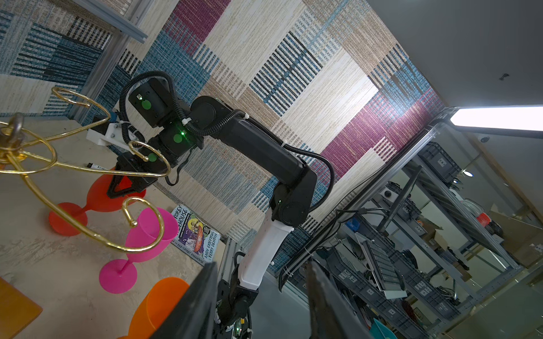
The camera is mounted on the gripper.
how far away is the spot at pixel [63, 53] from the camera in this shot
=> 54.9 centimeters.
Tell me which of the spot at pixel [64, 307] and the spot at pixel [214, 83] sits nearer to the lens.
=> The spot at pixel [64, 307].
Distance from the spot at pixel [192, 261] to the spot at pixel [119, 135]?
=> 41.8 centimeters.
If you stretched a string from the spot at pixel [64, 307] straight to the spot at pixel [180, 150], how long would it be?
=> 32.5 centimeters.
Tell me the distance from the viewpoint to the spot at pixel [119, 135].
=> 35.4 centimeters.
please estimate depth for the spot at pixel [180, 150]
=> 35.8 centimeters.
